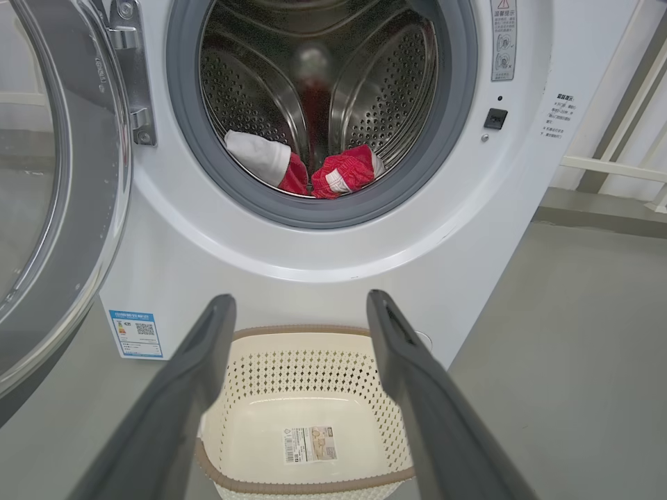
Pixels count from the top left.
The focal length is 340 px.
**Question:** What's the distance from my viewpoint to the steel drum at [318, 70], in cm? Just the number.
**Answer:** 61.9

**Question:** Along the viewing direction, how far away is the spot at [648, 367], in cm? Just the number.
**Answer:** 73.1

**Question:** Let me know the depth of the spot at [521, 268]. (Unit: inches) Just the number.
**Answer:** 39.3

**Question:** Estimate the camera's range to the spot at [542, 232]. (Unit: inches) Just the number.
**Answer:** 48.4

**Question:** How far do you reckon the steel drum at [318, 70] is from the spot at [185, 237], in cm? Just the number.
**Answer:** 41.3

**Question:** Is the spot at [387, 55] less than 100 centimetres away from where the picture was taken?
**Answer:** yes

